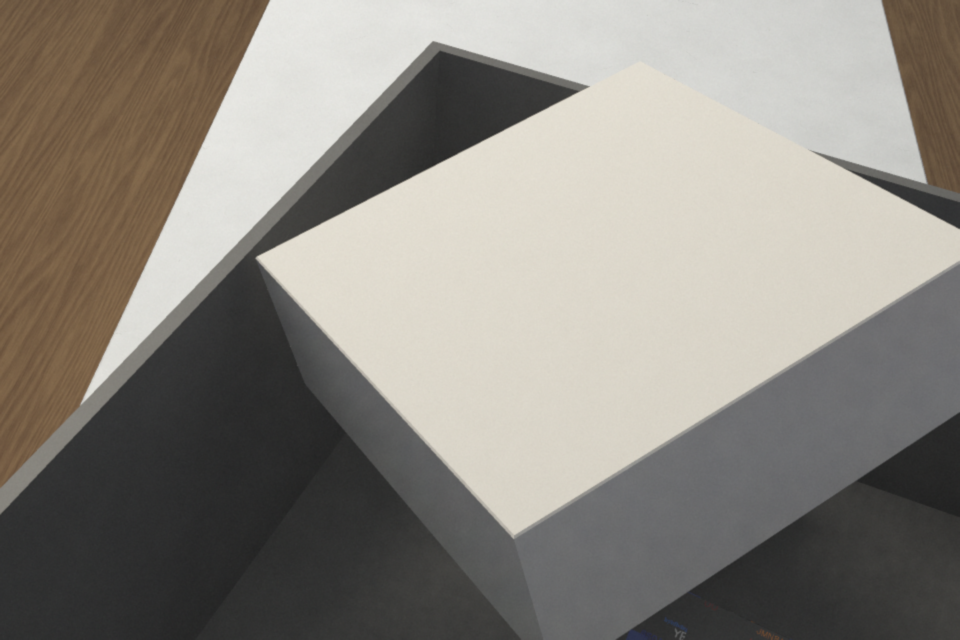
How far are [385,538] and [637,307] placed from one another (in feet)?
0.990

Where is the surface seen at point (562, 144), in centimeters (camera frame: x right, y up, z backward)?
(4.0, 8.4, -65.3)

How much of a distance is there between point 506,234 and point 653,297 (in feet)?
0.282

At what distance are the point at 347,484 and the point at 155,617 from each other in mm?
176

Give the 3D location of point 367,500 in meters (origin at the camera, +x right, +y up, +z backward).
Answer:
(-0.067, -0.108, -0.811)

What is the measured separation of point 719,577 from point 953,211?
245mm

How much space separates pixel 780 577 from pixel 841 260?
30.5 centimetres

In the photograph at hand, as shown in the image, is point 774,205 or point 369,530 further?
point 369,530

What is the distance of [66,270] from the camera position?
224.6 cm

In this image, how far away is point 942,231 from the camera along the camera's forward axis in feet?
1.781

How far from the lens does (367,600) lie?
2.482ft

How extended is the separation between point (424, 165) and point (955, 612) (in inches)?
16.04

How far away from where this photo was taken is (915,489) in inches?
33.02

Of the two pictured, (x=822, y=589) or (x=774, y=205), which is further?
(x=822, y=589)

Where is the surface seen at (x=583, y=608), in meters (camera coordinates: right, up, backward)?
(0.038, -0.107, -0.504)

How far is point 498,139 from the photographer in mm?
669

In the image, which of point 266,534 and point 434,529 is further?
point 266,534

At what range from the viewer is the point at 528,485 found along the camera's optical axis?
0.483m

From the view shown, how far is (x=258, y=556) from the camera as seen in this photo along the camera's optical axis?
77.4 centimetres

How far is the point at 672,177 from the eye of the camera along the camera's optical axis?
0.612 metres

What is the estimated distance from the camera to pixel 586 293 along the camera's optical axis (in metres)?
0.561
